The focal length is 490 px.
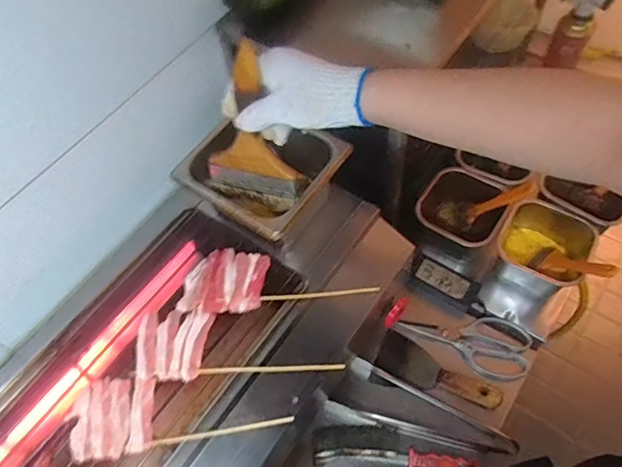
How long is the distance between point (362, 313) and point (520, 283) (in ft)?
0.852

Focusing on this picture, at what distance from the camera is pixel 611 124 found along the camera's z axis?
398 mm

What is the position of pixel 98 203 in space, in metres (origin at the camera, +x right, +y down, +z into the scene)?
(-0.334, -0.047, 0.763)

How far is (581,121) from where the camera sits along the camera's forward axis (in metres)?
0.406

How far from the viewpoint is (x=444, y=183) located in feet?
2.689

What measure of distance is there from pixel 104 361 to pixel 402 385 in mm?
439

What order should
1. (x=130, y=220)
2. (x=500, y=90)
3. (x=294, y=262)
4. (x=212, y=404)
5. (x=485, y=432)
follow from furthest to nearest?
(x=130, y=220) → (x=485, y=432) → (x=294, y=262) → (x=212, y=404) → (x=500, y=90)

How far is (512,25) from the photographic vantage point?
0.814m

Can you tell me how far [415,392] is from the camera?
744 mm

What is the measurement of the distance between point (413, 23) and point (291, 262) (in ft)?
1.259

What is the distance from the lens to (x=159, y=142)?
30.73 inches

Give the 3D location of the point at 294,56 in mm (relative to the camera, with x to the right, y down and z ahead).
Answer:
(-15, -170, 469)

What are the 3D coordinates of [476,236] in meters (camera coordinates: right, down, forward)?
(0.286, 0.006, 0.845)

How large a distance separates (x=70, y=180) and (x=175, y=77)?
8.87 inches

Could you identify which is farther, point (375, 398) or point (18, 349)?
point (375, 398)

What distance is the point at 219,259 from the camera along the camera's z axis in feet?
2.067

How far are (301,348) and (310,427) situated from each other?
0.146 meters

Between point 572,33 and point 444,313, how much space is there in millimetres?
575

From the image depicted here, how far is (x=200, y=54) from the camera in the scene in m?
0.740

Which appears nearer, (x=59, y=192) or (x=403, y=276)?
(x=59, y=192)

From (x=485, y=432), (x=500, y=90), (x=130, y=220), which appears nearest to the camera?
(x=500, y=90)

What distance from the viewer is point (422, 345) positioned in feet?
2.555

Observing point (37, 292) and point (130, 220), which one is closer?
point (37, 292)
